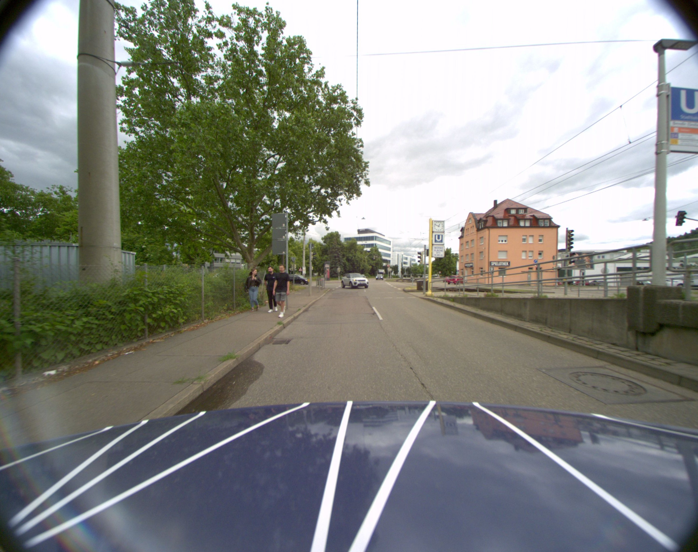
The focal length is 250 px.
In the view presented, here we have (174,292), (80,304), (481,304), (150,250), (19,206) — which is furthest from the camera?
(19,206)

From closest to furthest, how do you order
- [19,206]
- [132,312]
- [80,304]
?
1. [80,304]
2. [132,312]
3. [19,206]

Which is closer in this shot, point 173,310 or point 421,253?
point 173,310

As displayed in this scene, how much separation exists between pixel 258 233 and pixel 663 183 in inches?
970

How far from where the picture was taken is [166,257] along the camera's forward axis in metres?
15.6

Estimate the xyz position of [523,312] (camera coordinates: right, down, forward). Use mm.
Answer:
(4717, 908, 6679)

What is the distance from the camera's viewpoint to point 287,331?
732 centimetres

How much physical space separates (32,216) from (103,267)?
54.4 meters

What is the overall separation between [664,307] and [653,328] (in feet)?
1.10

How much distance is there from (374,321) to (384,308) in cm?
264

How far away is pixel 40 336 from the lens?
139 inches

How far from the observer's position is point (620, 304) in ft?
13.9

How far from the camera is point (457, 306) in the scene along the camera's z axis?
1003 centimetres

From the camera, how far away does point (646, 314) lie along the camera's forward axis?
3755 mm

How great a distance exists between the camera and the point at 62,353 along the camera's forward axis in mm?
3786

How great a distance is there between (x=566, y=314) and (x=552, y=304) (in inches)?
16.6

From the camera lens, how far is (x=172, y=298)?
5.91m

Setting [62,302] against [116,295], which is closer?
[62,302]

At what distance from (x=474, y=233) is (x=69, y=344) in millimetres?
62762

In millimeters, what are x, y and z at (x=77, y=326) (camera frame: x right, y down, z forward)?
(-4420, 769, 3971)

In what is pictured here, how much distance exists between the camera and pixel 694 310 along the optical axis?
129 inches

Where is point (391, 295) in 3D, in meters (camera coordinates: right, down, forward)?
(2.70, 1.11, 16.17)
